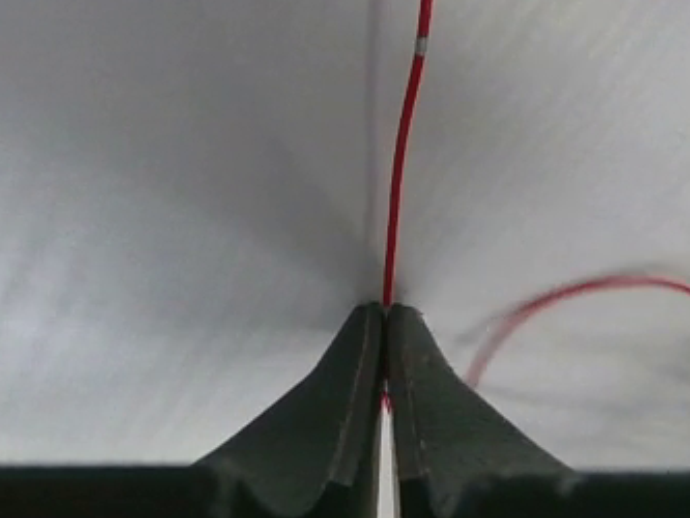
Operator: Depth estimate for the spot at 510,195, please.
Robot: From the lens, the spot at 510,195 is about 13.2 cm away.
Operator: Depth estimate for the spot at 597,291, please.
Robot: From the lens, the spot at 597,291 is about 15.2 cm away.
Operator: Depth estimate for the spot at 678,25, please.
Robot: From the lens, the spot at 678,25 is about 11.9 cm away.
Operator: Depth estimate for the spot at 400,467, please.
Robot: From the lens, the spot at 400,467 is about 7.9 cm away.
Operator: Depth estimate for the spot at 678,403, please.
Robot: From the lens, the spot at 678,403 is about 18.2 cm away.
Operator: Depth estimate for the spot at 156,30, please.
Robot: From the lens, the spot at 156,30 is about 10.1 cm away.
